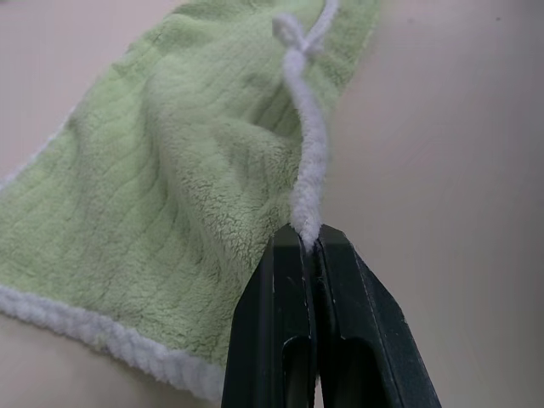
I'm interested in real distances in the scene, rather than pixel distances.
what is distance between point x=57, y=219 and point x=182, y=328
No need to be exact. 3 in
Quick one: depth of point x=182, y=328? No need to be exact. 4 in
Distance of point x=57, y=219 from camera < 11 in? yes
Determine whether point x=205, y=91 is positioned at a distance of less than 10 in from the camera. yes
